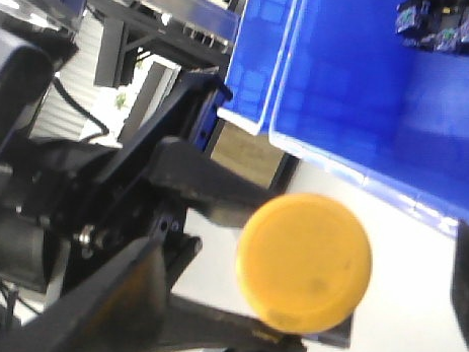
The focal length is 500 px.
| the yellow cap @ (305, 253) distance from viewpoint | 0.140 m |
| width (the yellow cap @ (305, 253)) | 0.038 m |
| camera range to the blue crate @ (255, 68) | 1.038 m |
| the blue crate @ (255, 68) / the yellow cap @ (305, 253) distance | 0.918 m |
